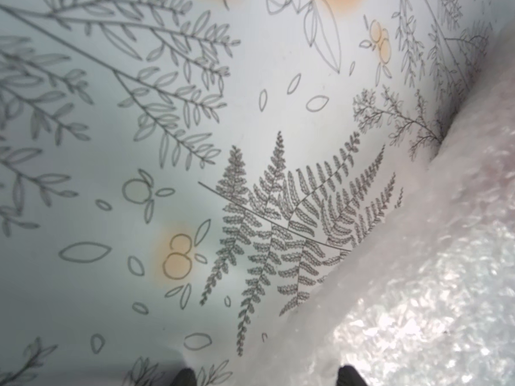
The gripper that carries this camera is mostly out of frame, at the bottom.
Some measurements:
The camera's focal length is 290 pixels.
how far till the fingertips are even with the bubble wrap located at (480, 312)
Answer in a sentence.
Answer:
The bubble wrap is 2.7 centimeters ahead.
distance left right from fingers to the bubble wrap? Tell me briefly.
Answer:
Roughly 8.9 centimeters to the right.
